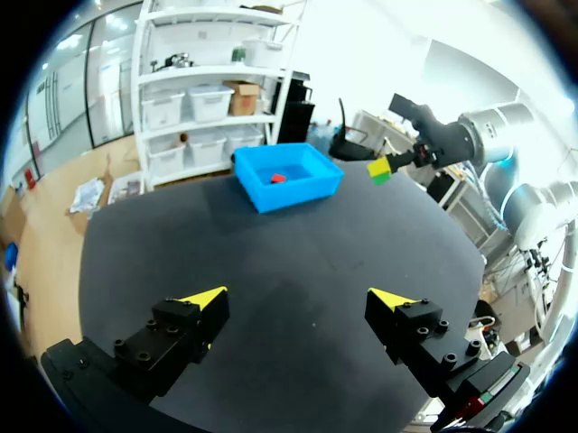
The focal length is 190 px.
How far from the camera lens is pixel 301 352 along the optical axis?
225 mm

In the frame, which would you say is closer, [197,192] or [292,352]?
[292,352]

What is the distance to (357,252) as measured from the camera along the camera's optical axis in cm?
38.6

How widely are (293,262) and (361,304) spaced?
0.14 metres

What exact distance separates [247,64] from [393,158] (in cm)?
144.6

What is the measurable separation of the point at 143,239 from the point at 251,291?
0.758 feet

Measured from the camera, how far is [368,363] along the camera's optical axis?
0.22 m

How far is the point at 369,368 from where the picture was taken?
0.713 feet

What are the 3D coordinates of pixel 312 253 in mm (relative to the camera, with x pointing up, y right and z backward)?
(-63, 30, -356)

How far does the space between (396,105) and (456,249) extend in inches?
117.32

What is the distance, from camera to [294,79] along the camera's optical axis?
4.862ft

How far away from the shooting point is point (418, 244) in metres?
0.46

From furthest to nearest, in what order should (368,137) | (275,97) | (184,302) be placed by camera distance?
(368,137) > (275,97) > (184,302)

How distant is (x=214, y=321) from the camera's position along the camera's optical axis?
8.3 centimetres

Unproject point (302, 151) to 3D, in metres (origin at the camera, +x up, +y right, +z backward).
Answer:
(0.207, 0.015, -0.540)

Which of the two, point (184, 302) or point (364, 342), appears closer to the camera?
point (184, 302)

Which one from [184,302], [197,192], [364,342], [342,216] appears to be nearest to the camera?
[184,302]

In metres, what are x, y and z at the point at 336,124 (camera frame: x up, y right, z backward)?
(1.271, 0.521, -2.266)

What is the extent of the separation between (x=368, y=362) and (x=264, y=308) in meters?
0.19

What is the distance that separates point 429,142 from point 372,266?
263 mm

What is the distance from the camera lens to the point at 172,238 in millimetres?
295

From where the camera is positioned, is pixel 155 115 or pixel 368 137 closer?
pixel 155 115

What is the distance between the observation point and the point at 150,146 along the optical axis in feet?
3.62
